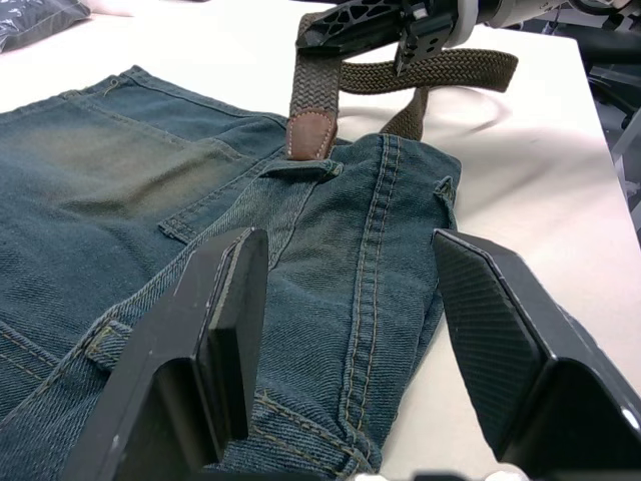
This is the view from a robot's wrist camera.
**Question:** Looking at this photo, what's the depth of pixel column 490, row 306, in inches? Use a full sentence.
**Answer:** Pixel column 490, row 306 sits 3 inches from the camera.

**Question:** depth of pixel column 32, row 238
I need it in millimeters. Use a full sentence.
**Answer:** The distance from the camera to pixel column 32, row 238 is 209 millimeters.

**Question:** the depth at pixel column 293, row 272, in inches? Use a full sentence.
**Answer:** Relative to the camera, pixel column 293, row 272 sits at a depth of 8 inches.

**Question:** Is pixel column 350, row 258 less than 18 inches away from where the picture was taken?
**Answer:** yes

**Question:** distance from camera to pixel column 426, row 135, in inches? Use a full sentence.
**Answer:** The distance from the camera to pixel column 426, row 135 is 12 inches.

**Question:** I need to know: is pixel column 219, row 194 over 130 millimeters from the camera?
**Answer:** yes

